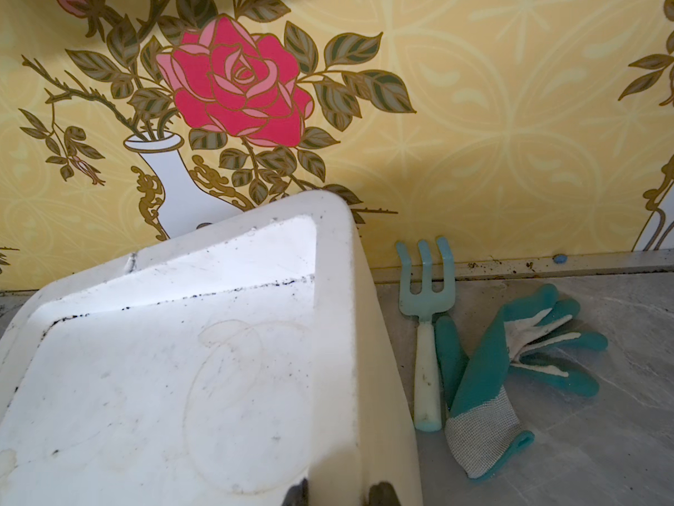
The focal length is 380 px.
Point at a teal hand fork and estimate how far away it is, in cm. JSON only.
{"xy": [424, 325], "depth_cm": 39.7}
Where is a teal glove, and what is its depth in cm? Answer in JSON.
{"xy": [500, 378], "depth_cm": 32.6}
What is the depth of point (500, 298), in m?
0.410
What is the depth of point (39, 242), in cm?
53.4
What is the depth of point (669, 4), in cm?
24.1
